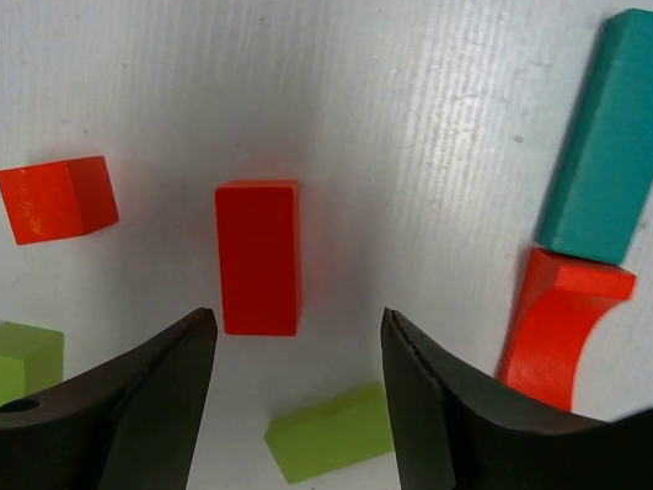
Which has the lower depth value, the spot at pixel x=220, y=41 or the spot at pixel x=162, y=382?
Answer:
the spot at pixel x=162, y=382
Between the spot at pixel x=49, y=259 and the spot at pixel x=220, y=41, how far is it?
Answer:
~10.5 centimeters
Tell me which of the spot at pixel x=46, y=174 and the spot at pixel x=49, y=259 sits nearer to the lens.
Answer:
the spot at pixel x=46, y=174
Give me the range from the camera to the spot at pixel x=166, y=219.
Answer:
~17.8 centimeters
Calculate the distance from the spot at pixel x=485, y=70 to the spot at pixel x=166, y=219.
Answer:
~12.3 centimeters
The spot at pixel x=164, y=117 from the spot at pixel x=162, y=382, distance?
Answer:
~10.4 centimeters
What's the depth to the spot at pixel x=164, y=117?
Answer:
~17.0 centimeters
